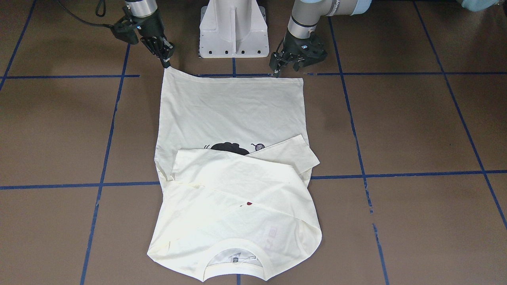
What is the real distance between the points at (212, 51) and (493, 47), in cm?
114.4
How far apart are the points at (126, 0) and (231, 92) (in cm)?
40.8
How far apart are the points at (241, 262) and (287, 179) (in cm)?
26.6
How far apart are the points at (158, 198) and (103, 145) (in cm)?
25.4
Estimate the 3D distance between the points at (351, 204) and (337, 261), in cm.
17.0
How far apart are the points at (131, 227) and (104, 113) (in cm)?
39.8
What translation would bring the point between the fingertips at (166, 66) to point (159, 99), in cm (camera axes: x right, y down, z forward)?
-4.0, 10.0, 4.1
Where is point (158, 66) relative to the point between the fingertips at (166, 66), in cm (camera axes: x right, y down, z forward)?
-6.5, -3.1, 10.9
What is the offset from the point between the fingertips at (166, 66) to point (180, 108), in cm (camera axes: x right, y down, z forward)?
3.9, 13.3, 2.4
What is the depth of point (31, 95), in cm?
92.4
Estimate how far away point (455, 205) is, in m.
0.837
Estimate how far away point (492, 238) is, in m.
0.793
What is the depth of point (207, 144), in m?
0.875
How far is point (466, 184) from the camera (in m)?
0.864
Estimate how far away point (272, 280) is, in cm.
72.4
